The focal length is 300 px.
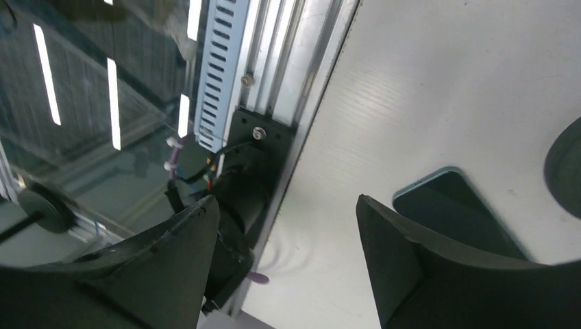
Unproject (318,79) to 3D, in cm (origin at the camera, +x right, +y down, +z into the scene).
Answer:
(2.5, -8.0, 27.2)

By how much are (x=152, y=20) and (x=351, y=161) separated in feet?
0.824

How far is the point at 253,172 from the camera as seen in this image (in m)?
0.342

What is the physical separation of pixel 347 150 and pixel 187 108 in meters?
0.190

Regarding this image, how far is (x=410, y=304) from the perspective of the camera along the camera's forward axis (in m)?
0.084

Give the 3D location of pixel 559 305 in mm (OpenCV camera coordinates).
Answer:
(38, 20, 42)

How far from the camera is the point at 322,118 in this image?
0.945 feet

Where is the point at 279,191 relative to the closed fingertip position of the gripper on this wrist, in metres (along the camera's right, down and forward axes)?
(-0.012, 0.011, 0.200)

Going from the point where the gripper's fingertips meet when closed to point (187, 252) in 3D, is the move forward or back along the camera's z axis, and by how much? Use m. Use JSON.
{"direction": "back", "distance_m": 0.046}

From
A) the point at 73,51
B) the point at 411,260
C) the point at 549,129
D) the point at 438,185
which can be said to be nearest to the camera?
the point at 411,260

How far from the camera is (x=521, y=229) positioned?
27.1 centimetres

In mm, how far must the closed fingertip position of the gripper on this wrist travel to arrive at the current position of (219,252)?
123

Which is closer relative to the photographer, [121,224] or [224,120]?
[224,120]

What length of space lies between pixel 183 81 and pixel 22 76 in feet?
0.926

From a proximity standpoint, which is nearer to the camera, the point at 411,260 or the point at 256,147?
the point at 411,260

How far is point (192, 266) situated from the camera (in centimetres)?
10.9

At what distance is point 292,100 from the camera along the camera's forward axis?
0.292 metres

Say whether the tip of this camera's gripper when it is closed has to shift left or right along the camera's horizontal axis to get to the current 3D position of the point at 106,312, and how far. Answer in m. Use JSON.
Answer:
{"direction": "left", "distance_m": 0.036}

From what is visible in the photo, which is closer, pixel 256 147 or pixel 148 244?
pixel 148 244

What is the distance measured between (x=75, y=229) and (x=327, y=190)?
53.3cm

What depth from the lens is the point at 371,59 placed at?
9.68 inches

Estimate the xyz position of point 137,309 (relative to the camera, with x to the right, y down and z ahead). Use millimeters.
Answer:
(-37, 34, 70)

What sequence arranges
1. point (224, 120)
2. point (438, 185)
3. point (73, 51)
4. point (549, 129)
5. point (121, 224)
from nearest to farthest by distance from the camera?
1. point (549, 129)
2. point (438, 185)
3. point (224, 120)
4. point (73, 51)
5. point (121, 224)

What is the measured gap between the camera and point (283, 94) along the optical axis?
0.958 feet

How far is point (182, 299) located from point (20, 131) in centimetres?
57.9

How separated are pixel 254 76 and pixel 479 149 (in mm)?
214

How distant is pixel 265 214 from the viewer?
1.233ft
